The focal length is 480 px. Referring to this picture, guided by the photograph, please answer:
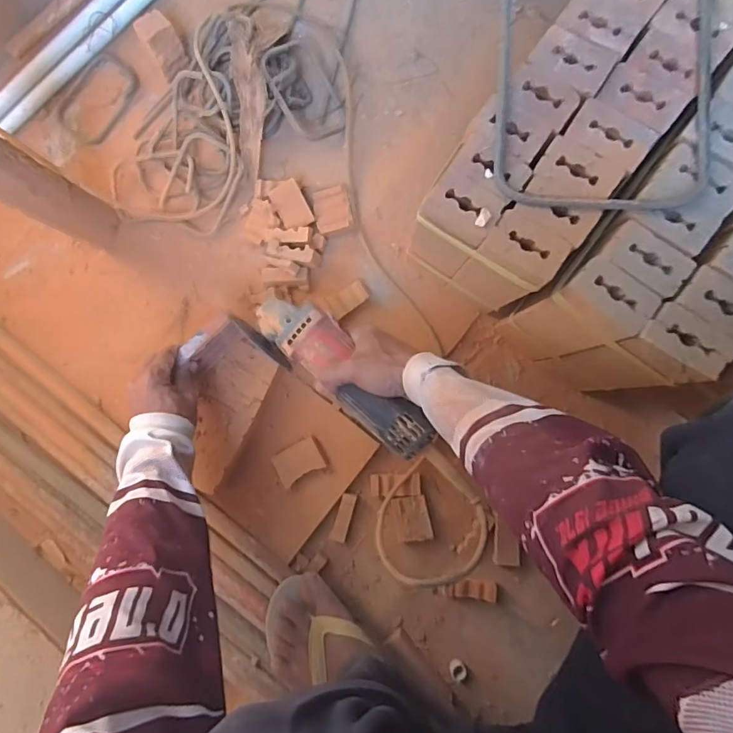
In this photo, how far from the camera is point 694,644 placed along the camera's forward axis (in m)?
0.273

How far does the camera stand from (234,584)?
0.596 meters

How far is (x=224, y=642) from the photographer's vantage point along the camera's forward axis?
0.590 m

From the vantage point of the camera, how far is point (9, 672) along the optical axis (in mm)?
467

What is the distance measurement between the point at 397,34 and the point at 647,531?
66.9 centimetres

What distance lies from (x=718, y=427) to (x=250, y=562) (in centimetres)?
50.2

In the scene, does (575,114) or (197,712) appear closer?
(197,712)

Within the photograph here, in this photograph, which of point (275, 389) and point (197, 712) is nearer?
point (197, 712)

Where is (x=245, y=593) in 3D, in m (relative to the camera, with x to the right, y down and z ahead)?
(-0.155, 0.280, 0.593)

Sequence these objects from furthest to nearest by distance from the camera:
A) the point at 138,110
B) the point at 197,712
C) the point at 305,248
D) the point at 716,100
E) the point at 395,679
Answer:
the point at 138,110, the point at 305,248, the point at 395,679, the point at 716,100, the point at 197,712

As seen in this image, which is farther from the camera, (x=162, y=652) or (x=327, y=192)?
(x=327, y=192)

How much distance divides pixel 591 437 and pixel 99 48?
2.623ft

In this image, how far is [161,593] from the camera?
379 millimetres

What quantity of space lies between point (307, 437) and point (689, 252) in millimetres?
436

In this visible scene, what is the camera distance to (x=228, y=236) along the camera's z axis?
25.71 inches

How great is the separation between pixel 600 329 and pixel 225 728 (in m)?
0.403

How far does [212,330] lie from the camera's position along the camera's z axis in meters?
0.539

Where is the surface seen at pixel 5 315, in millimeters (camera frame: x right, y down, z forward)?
(-535, -74, 644)

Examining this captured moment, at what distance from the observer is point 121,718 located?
306 mm

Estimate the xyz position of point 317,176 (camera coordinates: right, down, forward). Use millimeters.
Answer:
(-73, -265, 659)

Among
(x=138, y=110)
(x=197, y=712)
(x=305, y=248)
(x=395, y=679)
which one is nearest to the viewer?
(x=197, y=712)

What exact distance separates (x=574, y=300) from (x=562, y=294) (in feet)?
0.038

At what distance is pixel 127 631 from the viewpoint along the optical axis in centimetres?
34.0
